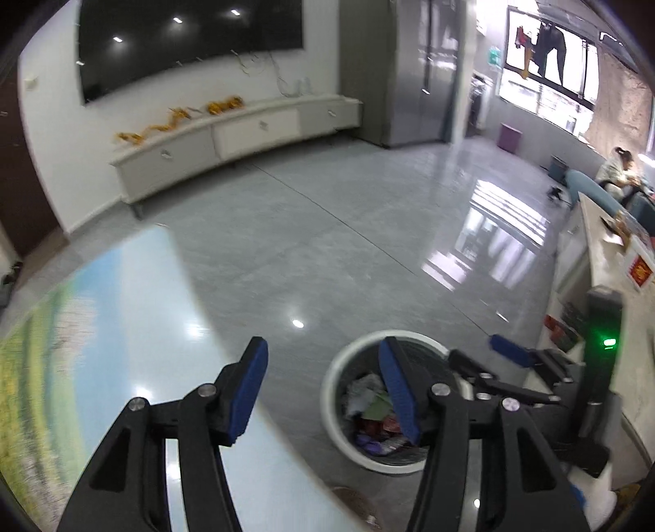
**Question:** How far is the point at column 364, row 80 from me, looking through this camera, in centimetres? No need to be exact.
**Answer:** About 152 centimetres

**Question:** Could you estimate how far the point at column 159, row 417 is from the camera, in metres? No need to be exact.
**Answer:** About 0.06 metres

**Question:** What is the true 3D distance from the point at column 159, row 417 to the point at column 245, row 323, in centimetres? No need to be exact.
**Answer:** About 71 centimetres

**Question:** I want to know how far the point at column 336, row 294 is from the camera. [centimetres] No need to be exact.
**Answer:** About 82 centimetres

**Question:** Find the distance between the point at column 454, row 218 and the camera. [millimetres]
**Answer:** About 1139 millimetres

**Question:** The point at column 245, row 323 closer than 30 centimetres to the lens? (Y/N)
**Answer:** N

